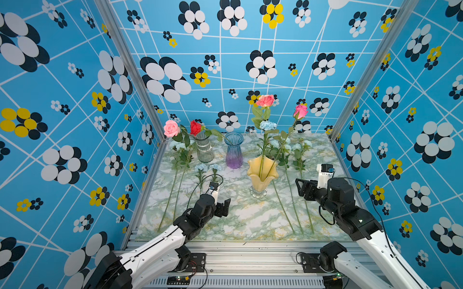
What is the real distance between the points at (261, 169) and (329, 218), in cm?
41.1
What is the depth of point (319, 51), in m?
0.850
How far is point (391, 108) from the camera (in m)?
0.798
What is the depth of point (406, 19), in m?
0.719
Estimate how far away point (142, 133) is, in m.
1.021
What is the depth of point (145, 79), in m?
0.951
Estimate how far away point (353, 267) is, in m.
0.580
